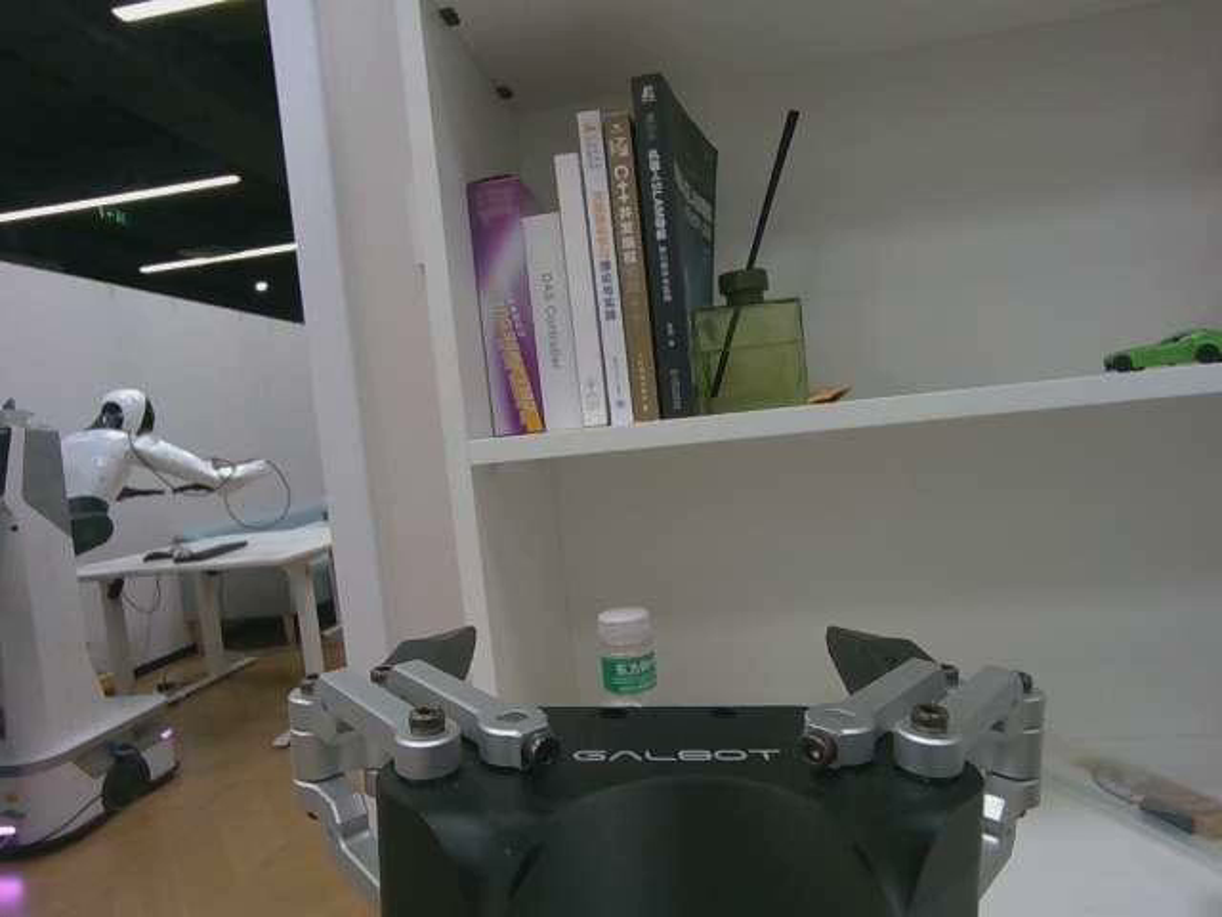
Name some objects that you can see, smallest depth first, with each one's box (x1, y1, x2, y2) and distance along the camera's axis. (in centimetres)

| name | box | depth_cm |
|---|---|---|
| green toy car | [1104, 329, 1222, 373] | 50.2 |
| white table | [980, 779, 1222, 917] | 54.4 |
| white plastic bottle | [598, 608, 657, 707] | 55.4 |
| book | [603, 111, 659, 420] | 56.2 |
| book | [577, 111, 634, 426] | 56.4 |
| book | [554, 153, 609, 426] | 57.3 |
| book | [523, 212, 582, 430] | 58.4 |
| book | [468, 176, 544, 436] | 58.7 |
| book | [632, 75, 718, 416] | 59.0 |
| green glass bottle | [693, 267, 808, 413] | 61.5 |
| white robot | [0, 407, 176, 858] | 225.1 |
| white robot | [63, 388, 271, 554] | 259.3 |
| white table | [78, 523, 332, 701] | 309.3 |

